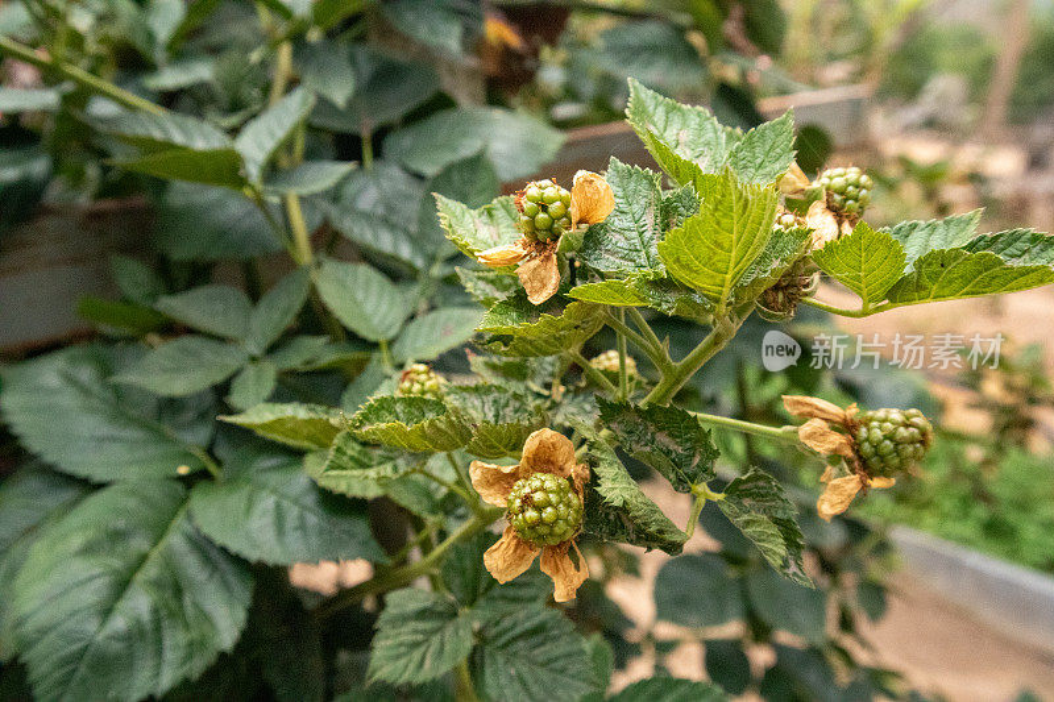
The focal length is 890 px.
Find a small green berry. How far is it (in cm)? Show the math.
Location: (544, 510)
Opposite edges: (513, 487), (577, 531)
Size in the image = sqrt((577 - 513)^2 + (531 - 487)^2) = 78 px
Actual size ≈ 1.4 cm
Depth = focal length * actual size / size in the image = 890 * 1.4 / 78 = 16.0 cm
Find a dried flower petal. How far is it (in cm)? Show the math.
Location: (813, 408)
Opposite edges: (783, 401), (845, 416)
Size in the image = sqrt((845 - 783)^2 + (416 - 401)^2) = 64 px
Actual size ≈ 1.3 cm
Depth = focal length * actual size / size in the image = 890 * 1.3 / 64 = 18.1 cm
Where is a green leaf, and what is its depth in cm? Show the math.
Location: (279, 514)
Opposite edges: (194, 487), (382, 551)
Size in the image = sqrt((382 - 194)^2 + (551 - 487)^2) = 199 px
Actual size ≈ 6.2 cm
Depth = focal length * actual size / size in the image = 890 * 6.2 / 199 = 27.7 cm
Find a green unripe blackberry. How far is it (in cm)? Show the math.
Location: (892, 440)
Opposite edges: (857, 449), (932, 430)
Size in the image = sqrt((932 - 857)^2 + (449 - 430)^2) = 77 px
Actual size ≈ 1.5 cm
Depth = focal length * actual size / size in the image = 890 * 1.5 / 77 = 17.3 cm
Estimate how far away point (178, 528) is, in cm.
28.7
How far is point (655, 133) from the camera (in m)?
0.18
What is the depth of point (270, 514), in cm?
27.9
